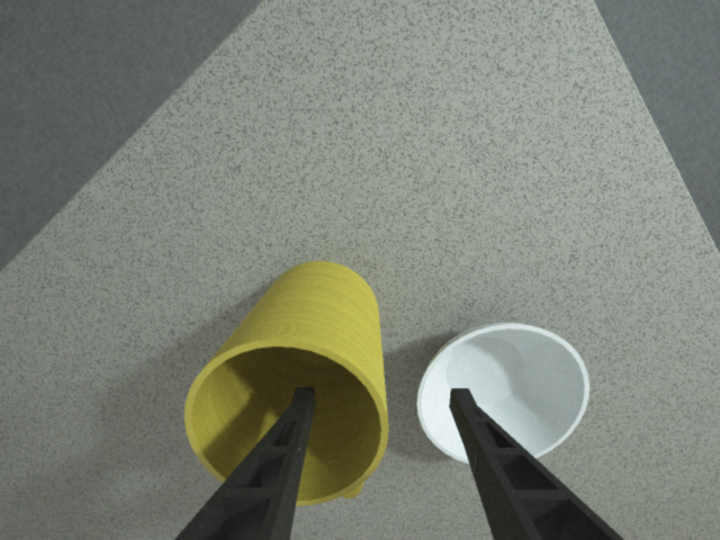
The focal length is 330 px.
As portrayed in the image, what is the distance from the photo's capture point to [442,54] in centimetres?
19.0

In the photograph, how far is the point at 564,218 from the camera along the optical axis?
0.216 metres

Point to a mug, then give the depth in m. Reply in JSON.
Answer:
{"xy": [271, 376], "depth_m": 0.214}

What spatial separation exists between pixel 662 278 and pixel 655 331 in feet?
0.135

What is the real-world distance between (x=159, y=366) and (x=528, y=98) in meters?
0.320

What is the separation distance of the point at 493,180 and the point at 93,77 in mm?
1040

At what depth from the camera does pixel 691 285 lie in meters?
0.228

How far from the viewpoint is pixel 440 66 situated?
192mm

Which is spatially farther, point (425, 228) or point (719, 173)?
point (719, 173)

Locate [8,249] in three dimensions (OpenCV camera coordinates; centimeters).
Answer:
(-101.4, -6.0, 94.0)

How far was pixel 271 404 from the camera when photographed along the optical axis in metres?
0.195

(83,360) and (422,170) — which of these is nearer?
(422,170)

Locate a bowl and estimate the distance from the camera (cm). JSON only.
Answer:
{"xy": [506, 386], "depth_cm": 25.0}

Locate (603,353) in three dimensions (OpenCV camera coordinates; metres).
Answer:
(0.183, 0.063, 0.245)

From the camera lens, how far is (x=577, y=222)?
8.53 inches

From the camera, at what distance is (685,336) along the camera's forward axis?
239mm

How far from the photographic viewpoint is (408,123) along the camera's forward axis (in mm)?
201

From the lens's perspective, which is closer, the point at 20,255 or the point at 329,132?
the point at 329,132

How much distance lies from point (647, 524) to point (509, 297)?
267 millimetres
